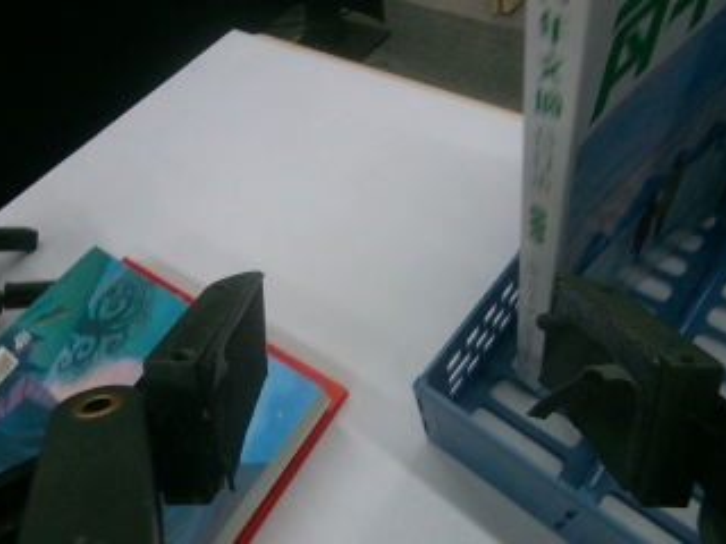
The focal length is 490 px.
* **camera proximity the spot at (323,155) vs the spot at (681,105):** the spot at (681,105)
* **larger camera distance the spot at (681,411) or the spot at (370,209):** the spot at (370,209)
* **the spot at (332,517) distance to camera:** 0.29 m
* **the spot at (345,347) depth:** 0.35 m
